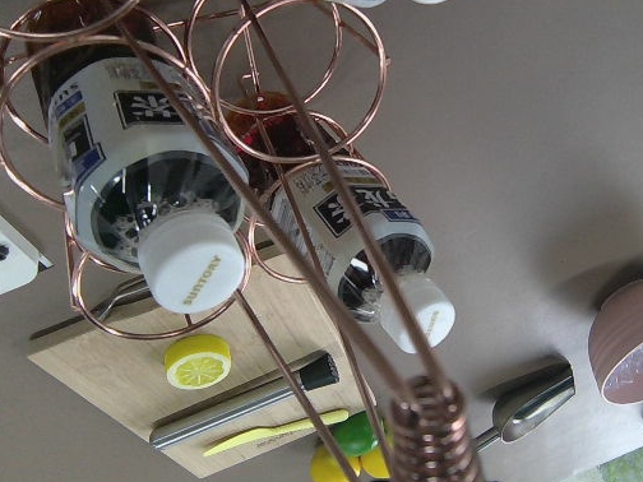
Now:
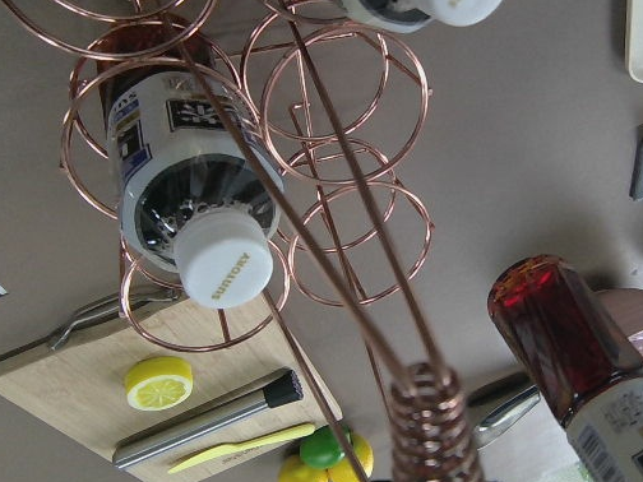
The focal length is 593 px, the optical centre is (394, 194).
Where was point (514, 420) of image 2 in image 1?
[548, 413]
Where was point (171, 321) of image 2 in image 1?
hidden
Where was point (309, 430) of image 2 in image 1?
[343, 416]
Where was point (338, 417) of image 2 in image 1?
[372, 403]
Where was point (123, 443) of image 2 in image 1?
[160, 423]
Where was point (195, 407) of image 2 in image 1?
[232, 388]
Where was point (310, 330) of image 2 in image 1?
hidden
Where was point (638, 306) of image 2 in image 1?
out of view
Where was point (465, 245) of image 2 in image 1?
[503, 228]
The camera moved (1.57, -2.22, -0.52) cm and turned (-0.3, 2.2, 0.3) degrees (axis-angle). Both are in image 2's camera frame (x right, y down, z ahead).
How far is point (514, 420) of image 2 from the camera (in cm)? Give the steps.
In image 1: (548, 413)
Lens distortion: small
Without the rotation = (548, 413) rotated by (0.3, -2.2, -0.3) degrees = (525, 407)
Shift in y = 407 - 420 = -13 px
Pixels from centre = 407 - 194 = 213 px
Depth = (focal length · move down - pixels from centre · move ahead) / shift = (593 · (-2.22) - 213 · (-0.52)) / (-13) = (-1316.46 - (-110.76)) / (-13) = -1205.7 / (-13) = 92.7 cm
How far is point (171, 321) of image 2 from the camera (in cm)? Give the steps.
In image 1: hidden, so can't triangulate
Depth by eye ≈ 52.7 cm
